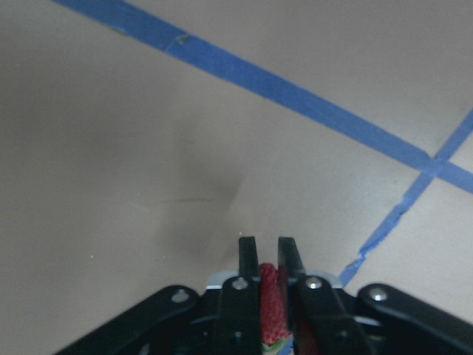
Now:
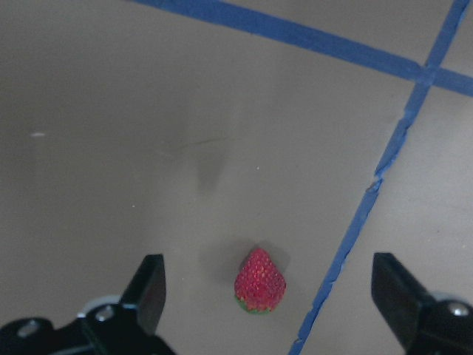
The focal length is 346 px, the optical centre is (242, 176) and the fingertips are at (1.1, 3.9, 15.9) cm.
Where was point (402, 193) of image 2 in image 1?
[380, 273]
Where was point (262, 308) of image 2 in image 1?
out of view
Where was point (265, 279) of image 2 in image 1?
out of view
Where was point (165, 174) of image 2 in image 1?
[134, 229]
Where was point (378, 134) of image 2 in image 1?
[372, 216]
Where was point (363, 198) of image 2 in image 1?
[341, 273]
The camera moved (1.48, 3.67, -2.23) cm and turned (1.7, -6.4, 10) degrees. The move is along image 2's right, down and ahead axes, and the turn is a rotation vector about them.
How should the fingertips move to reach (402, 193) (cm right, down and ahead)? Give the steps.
In image 1: (380, 273)
Lens distortion: small
With the camera's turn undone = (380, 273) rotated by (-1.7, 6.4, -10) degrees = (445, 259)
Shift in y = 259 - 193 = 66 px
Pixels from centre = 259 - 176 = 83 px
Depth = (focal length * move down - pixels from centre * move ahead) / shift = (346 * 3.67 - 83 * (-2.23)) / 66 = (1269.82 - (-185.09)) / 66 = 1454.91 / 66 = 22.0 cm
Right of the camera = (x - centre x) * depth / focal length = (402 - 242) * 22.0 / 346 = 10.2 cm
Down from the camera = (y - centre y) * depth / focal length = (193 - 176) * 22.0 / 346 = 1.1 cm
From the fingertips = (right, down, depth) - fingertips = (10.2, 1.1, 22.0) - (1.1, 3.9, 15.9) = (9.1, -2.8, 6.1) cm
If I closed now, would that point be between the fingertips? no
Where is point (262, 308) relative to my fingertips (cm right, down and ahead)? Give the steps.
In image 1: out of view, so can't triangulate
Depth ≈ 20.7 cm
Right of the camera = (x - centre x) * depth / focal length = (262 - 242) * 20.7 / 346 = 1.2 cm
Down from the camera = (y - centre y) * depth / focal length = (308 - 176) * 20.7 / 346 = 7.9 cm
From the fingertips = (right, down, depth) - fingertips = (1.2, 7.9, 20.7) - (1.1, 3.9, 15.9) = (0.1, 4.0, 4.8) cm
If I closed now, would that point be between the fingertips? no
